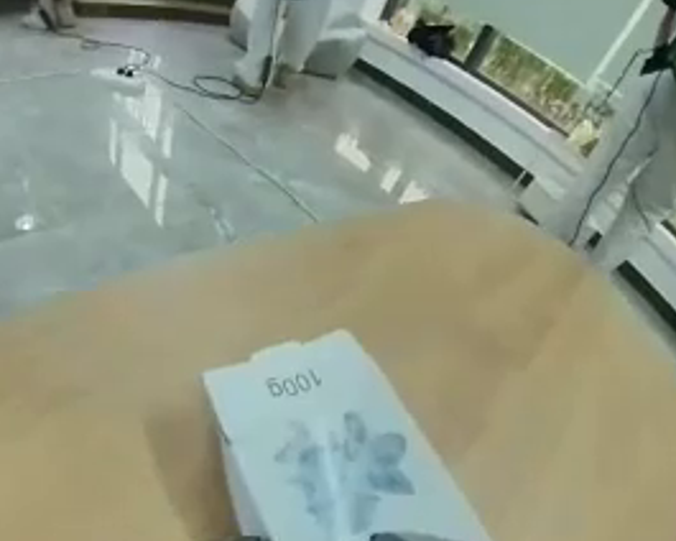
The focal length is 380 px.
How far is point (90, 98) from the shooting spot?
120.0cm

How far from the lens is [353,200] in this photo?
131.7 centimetres

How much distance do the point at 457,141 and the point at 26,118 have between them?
240.1 centimetres

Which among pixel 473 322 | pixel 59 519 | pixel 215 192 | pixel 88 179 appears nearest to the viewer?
pixel 59 519

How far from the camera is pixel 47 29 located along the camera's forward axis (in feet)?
5.296

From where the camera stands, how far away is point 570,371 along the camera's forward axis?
252 mm

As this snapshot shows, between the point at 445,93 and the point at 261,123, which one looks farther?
the point at 445,93

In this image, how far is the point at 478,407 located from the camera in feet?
0.618

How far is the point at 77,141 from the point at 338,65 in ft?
6.143

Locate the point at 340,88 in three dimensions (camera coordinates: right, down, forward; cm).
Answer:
(2.4, -114.5, 236.7)

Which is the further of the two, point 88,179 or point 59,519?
point 88,179

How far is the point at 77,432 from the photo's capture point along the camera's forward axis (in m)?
0.103

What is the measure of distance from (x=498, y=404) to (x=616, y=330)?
9.38 inches

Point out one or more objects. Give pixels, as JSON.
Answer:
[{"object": "white packet", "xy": [335, 445]}]

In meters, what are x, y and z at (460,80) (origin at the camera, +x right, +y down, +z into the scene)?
(0.844, -1.334, 2.576)

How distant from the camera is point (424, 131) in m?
2.403

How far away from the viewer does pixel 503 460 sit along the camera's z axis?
168mm

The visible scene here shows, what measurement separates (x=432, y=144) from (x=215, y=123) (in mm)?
1354
